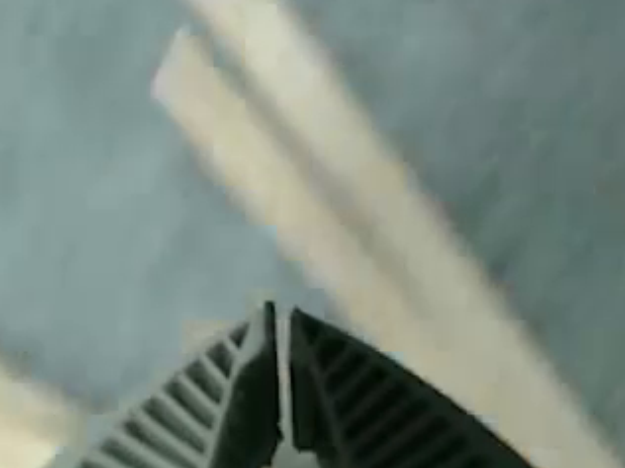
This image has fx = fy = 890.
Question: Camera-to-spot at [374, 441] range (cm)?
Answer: The spot at [374, 441] sits about 10.0 centimeters away.

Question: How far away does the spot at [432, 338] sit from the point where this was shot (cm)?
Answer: Maybe 17.5 centimeters.

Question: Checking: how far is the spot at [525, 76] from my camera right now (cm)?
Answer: 16.9 centimeters, roughly.

